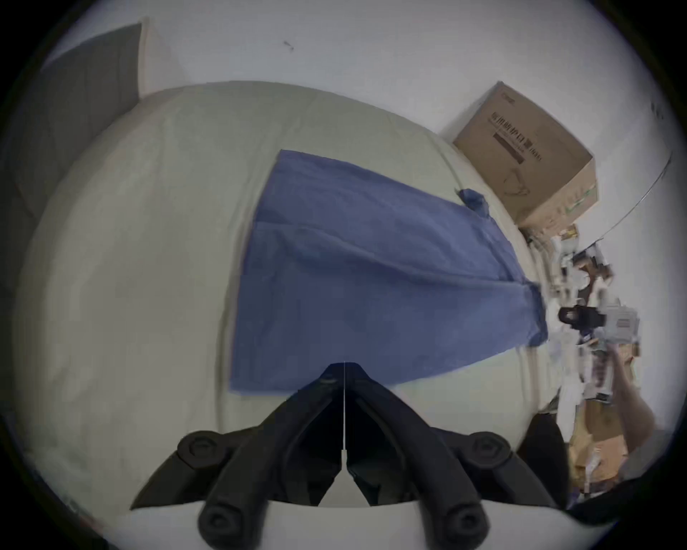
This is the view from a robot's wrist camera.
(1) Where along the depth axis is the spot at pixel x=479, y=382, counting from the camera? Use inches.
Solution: 8.7
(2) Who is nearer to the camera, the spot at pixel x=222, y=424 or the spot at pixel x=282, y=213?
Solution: spot at pixel x=222, y=424
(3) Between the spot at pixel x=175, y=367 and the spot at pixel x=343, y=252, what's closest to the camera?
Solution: spot at pixel x=175, y=367
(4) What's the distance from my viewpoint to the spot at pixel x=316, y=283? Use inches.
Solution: 8.1
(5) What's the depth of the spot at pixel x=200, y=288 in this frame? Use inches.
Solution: 6.4
